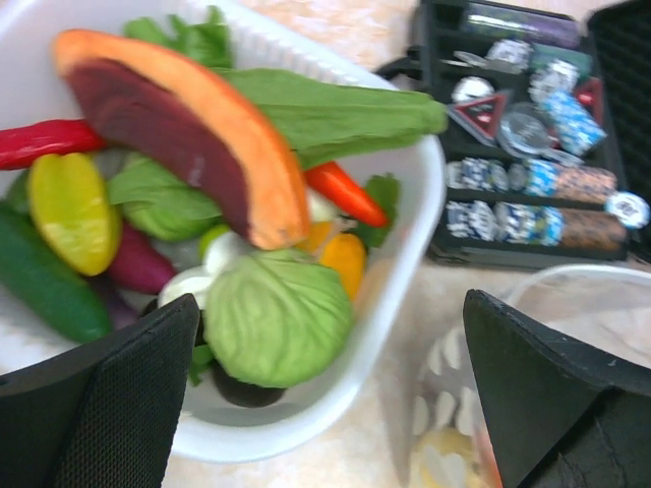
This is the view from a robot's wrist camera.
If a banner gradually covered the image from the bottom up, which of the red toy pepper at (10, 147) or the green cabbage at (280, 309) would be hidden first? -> The green cabbage.
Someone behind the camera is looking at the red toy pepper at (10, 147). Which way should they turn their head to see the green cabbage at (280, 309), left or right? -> Right.
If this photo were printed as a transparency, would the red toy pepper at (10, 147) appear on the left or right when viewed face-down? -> Right.
